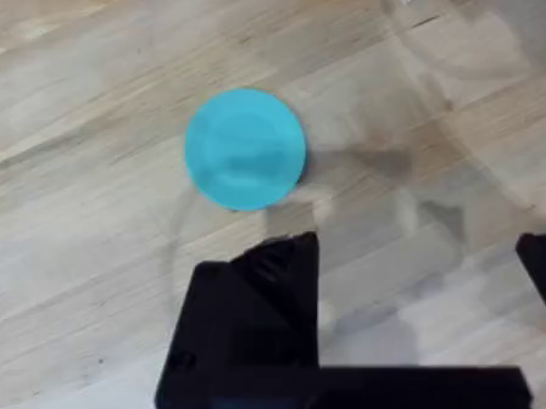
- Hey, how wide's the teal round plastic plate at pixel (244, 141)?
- 4.5 in
